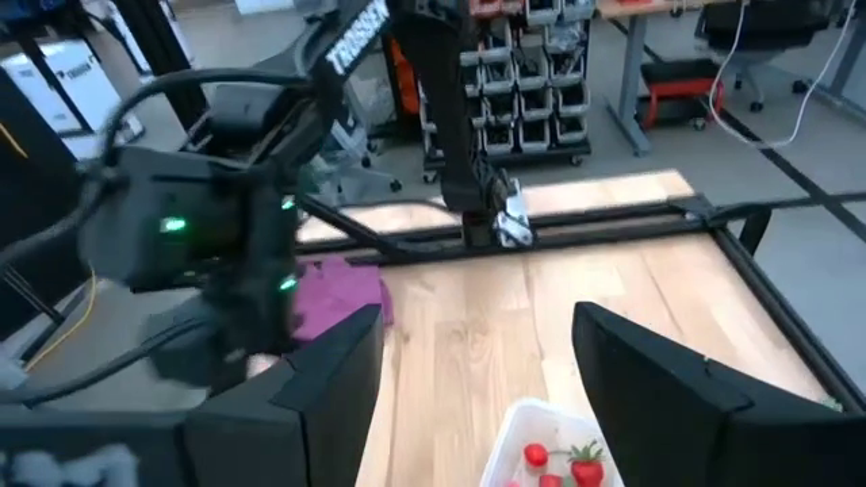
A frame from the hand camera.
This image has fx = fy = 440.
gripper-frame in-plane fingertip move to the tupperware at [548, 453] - 11.3 cm to the right; 32.5 cm down
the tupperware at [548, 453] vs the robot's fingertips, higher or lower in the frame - lower
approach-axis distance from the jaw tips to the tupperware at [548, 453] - 27.1 cm
